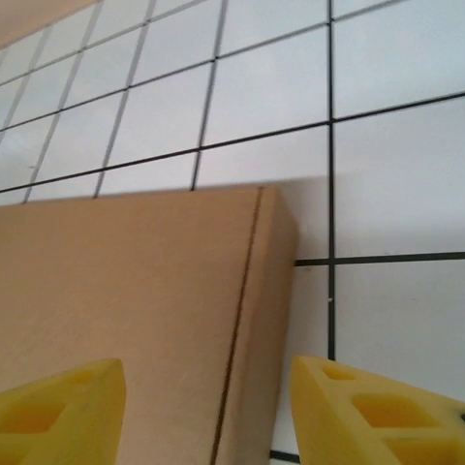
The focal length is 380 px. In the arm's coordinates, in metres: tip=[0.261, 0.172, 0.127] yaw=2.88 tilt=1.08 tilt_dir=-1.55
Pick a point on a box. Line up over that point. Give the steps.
Box: at (102, 281)
Where the gripper would land: (320, 420)
Gap right in the image ≈ -0.097 m
Gap up in the image ≈ 0.073 m
Image right, in the arm's axes = (cos(yaw), sin(yaw)) = (cos(2.88), sin(2.88)) = (-0.966, 0.259)
Image up, in the arm's axes = (-sin(yaw), cos(yaw)) = (-0.259, -0.966)
Move = gap right × image right + gap up × image up = -0.097 × (-0.966, 0.259) + 0.073 × (-0.259, -0.966) = (0.075, -0.096) m
Goal = tip + move = (0.261, 0.172) + (0.075, -0.096) = (0.336, 0.076) m
Length of the move = √(0.075² + (-0.096)²) = 0.122 m
Lined up already (within 0.02 m)? 0.122 ≥ 0.02, so no
